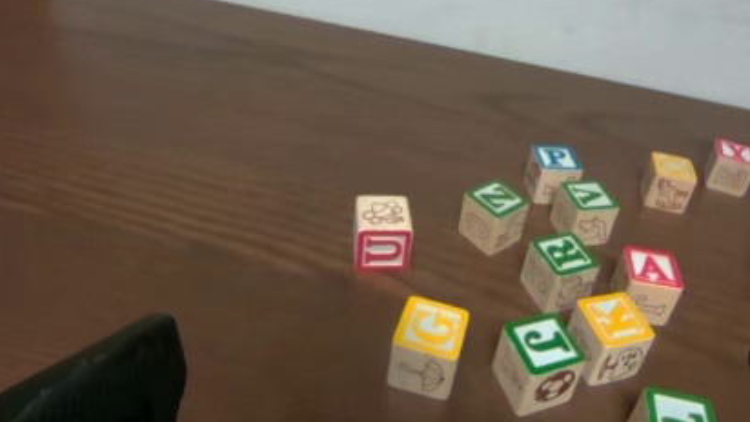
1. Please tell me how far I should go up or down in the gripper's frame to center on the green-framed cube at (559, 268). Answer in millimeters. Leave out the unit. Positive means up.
-127
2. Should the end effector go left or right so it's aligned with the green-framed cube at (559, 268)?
right
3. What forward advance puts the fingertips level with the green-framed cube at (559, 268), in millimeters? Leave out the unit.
182
